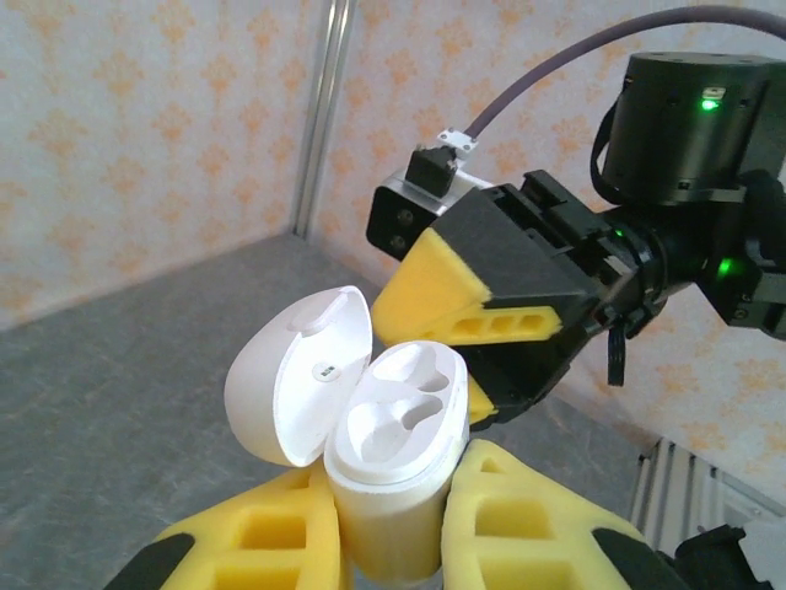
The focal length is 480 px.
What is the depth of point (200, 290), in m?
0.723
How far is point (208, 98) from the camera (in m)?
0.664
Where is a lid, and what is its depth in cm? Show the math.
Position in the image: (296, 374)
Edge pixels: (253, 453), (340, 287)
Apparent size = √((340 - 253)² + (453 - 287)²) = 187 px
True size ≈ 3.4 cm
Distance = focal length × true size / apparent size = 480 × 3.4 / 187 = 8.7 cm
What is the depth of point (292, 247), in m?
0.890
